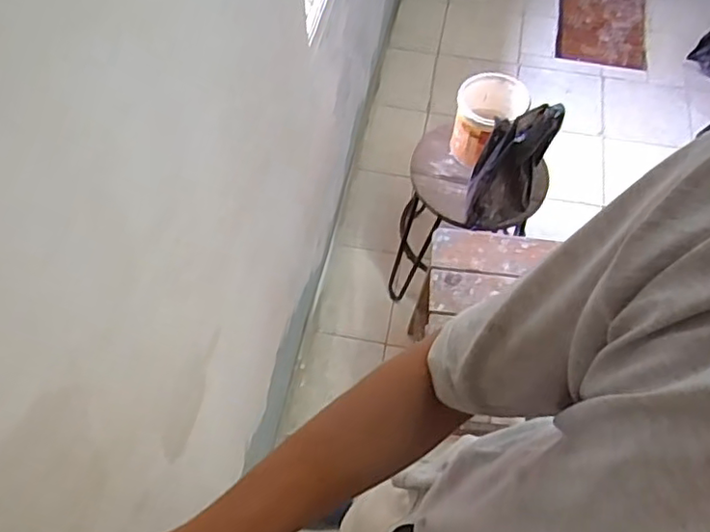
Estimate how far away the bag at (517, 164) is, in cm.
133.1
